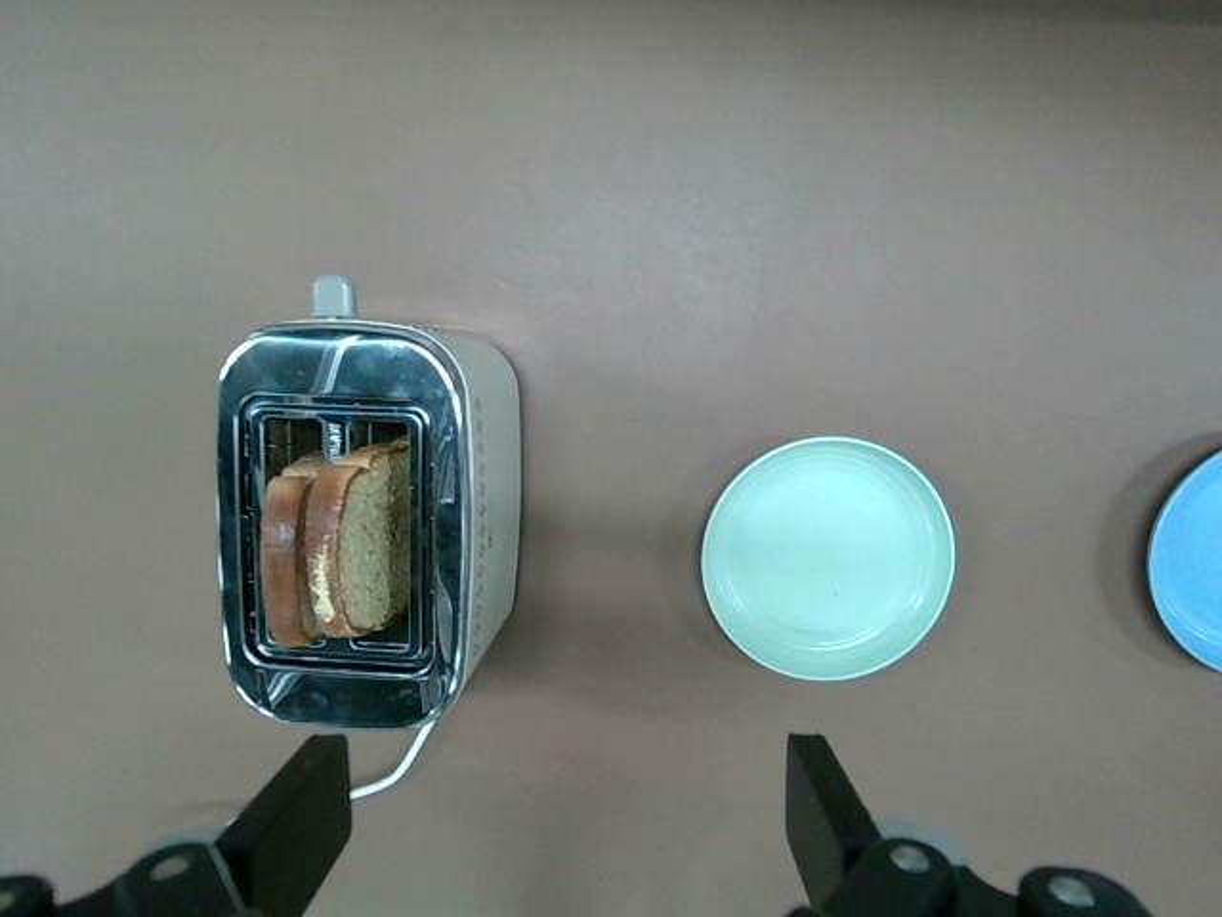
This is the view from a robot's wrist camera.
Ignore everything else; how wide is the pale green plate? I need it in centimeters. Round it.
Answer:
20
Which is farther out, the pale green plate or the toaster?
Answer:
pale green plate
